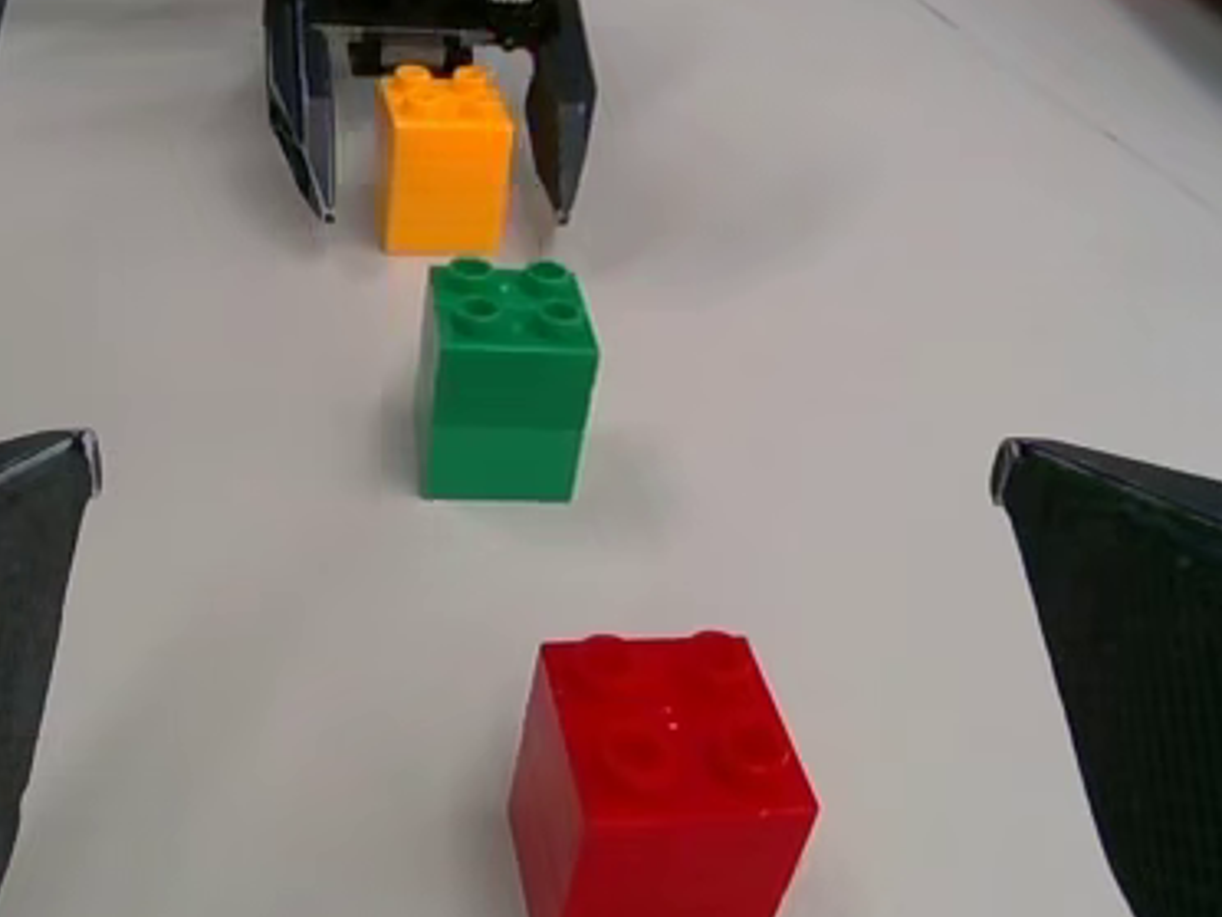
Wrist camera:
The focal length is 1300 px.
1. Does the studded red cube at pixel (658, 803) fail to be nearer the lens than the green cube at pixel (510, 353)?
No.
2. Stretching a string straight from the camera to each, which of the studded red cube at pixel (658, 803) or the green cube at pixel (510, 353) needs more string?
The green cube.
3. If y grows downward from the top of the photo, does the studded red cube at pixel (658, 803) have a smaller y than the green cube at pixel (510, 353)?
No.
